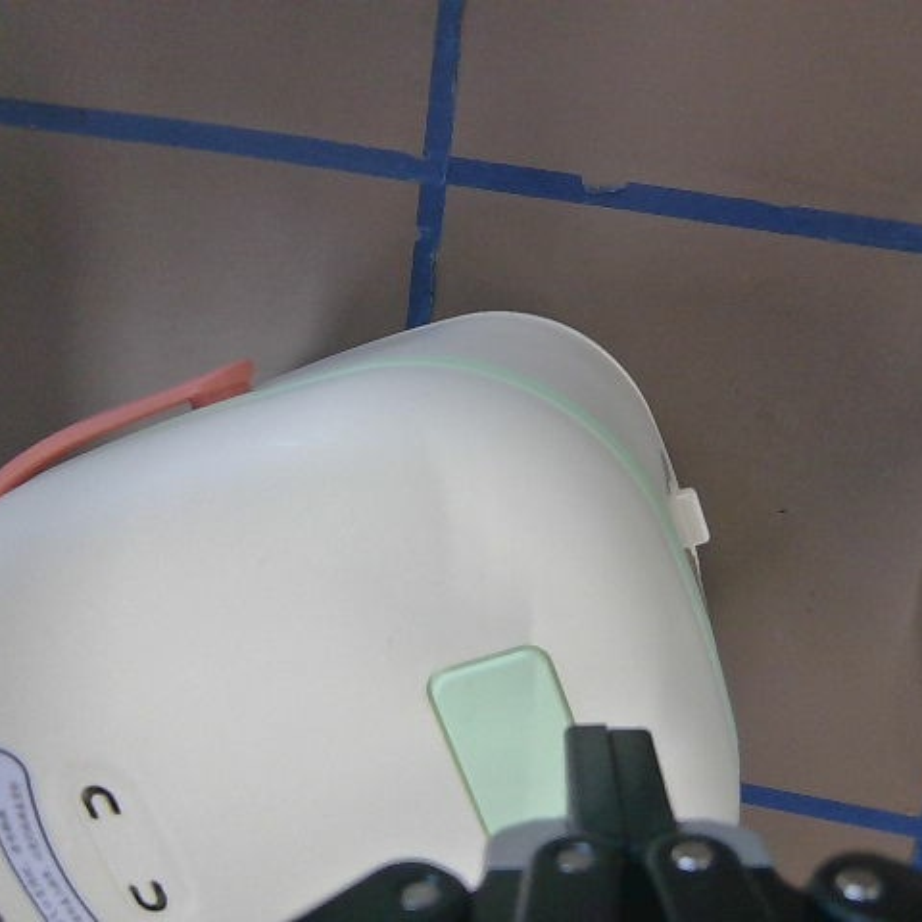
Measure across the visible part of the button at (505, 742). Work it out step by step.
True size ~ 2.6 cm
Opposite edges: (453, 760), (572, 721)
Size in the image = sqrt((572 - 453)**2 + (760 - 721)**2) = 125 px
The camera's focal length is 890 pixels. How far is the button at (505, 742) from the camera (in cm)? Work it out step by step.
Distance from the camera = focal length * true size / size in the image = 890 * 2.6 / 125 = 18.5 cm
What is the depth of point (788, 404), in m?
0.34
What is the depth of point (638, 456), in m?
0.21
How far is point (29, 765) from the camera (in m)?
0.19
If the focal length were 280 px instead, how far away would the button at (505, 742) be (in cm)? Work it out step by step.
Distance from the camera = focal length * true size / size in the image = 280 * 2.6 / 125 = 5.8 cm
